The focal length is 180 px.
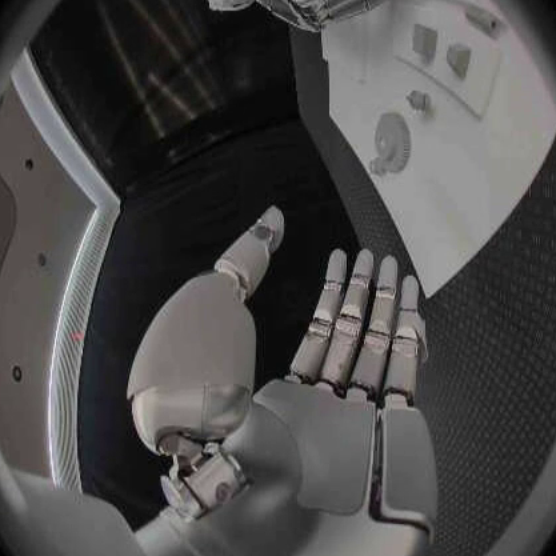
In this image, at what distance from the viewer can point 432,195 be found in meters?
0.138

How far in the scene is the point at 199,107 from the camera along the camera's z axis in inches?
47.10

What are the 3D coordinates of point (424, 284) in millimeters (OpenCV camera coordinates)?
(184, 7, 183)

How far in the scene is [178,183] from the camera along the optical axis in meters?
1.377

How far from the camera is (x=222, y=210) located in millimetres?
1133

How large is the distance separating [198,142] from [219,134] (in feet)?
0.715

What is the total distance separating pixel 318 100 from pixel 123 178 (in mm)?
1944

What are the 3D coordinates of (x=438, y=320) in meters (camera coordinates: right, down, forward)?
(0.193, 0.042, 0.165)

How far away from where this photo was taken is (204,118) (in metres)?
1.283

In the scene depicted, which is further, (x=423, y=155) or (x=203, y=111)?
(x=203, y=111)

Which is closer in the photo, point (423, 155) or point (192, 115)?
point (423, 155)

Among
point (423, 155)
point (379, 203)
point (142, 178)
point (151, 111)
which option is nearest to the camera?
point (423, 155)

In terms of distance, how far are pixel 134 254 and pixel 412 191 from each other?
158.3cm

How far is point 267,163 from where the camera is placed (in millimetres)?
1264

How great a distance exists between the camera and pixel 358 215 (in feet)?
1.268

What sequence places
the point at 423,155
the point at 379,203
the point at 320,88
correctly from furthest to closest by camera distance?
the point at 320,88 > the point at 379,203 > the point at 423,155

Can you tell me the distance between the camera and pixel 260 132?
1486 millimetres

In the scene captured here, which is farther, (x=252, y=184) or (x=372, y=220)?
(x=252, y=184)

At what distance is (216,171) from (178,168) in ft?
1.727

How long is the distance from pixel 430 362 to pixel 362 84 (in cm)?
33.3

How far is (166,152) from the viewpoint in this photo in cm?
141.2

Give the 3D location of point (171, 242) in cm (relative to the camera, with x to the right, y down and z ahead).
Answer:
(-72.3, -19.5, 109.4)

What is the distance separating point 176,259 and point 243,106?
1.175 meters
